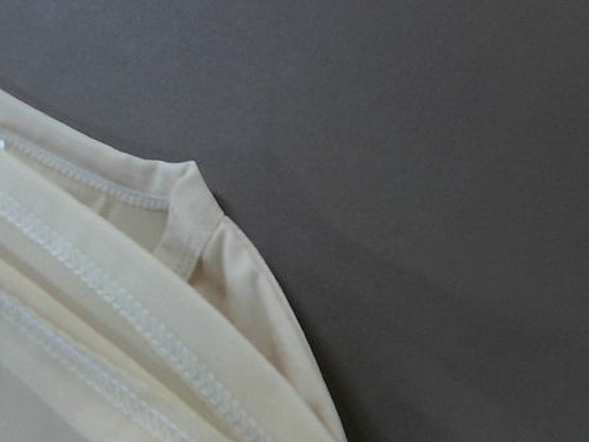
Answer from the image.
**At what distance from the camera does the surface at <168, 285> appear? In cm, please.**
19.5 cm.

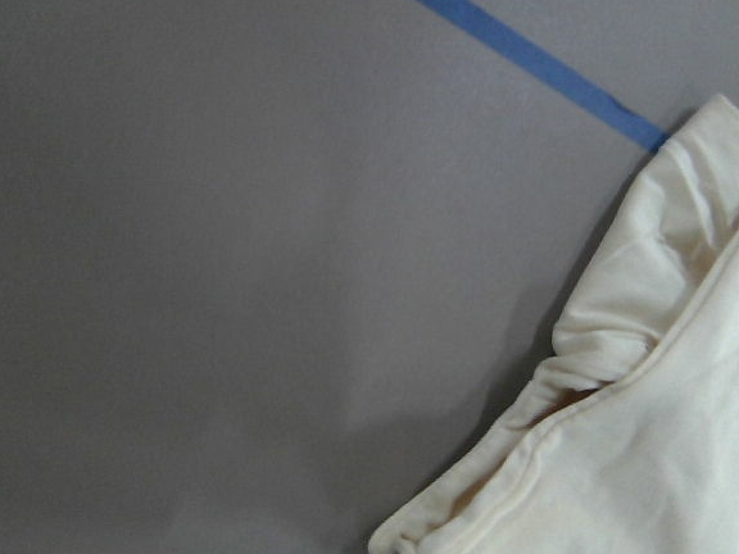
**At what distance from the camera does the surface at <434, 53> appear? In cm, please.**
18.8 cm.

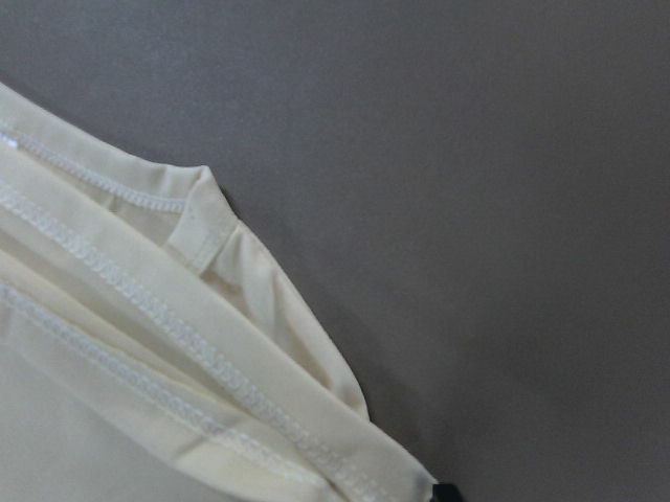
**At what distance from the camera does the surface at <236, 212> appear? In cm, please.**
17.0 cm.

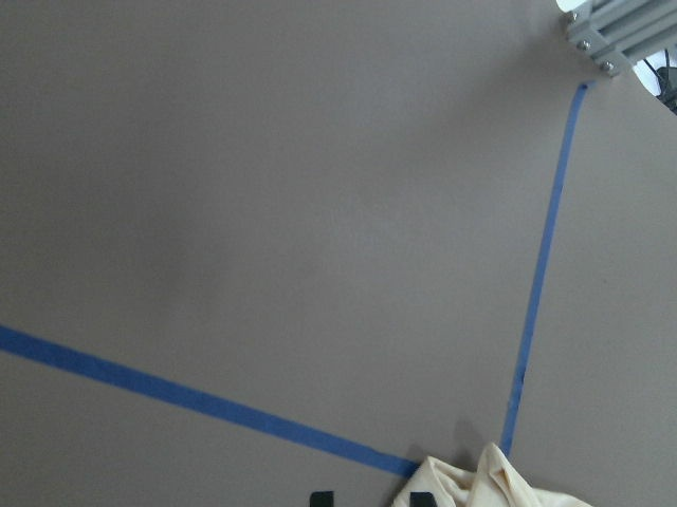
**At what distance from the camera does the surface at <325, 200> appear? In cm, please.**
29.1 cm.

